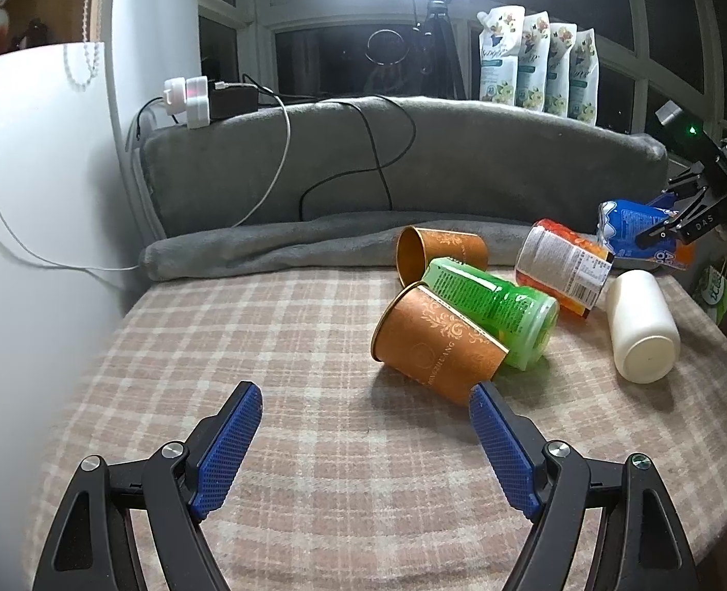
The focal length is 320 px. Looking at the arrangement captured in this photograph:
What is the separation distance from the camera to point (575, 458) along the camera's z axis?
0.206ft

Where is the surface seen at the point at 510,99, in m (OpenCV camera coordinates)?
(0.253, -0.340, 0.428)

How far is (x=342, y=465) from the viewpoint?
178 millimetres

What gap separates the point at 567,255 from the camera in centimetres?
25.3

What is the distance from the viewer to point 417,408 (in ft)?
0.699

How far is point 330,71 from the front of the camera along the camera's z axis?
2.941 ft

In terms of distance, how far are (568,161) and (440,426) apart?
0.372 meters

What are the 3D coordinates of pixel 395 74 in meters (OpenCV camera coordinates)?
(0.109, -0.771, 0.906)

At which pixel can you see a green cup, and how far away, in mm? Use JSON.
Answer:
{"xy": [490, 309], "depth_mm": 224}

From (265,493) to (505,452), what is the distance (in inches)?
5.93

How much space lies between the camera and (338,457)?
182 mm

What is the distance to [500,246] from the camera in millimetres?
348

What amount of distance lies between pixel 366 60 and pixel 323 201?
85.2 cm

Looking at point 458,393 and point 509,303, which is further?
point 509,303

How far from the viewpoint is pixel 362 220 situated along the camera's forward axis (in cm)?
37.2

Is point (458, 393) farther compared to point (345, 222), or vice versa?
point (345, 222)

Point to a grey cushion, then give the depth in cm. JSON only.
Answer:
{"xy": [423, 163], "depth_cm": 35.0}

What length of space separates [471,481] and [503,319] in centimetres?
11.5

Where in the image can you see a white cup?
[639, 324]

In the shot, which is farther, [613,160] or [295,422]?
[613,160]
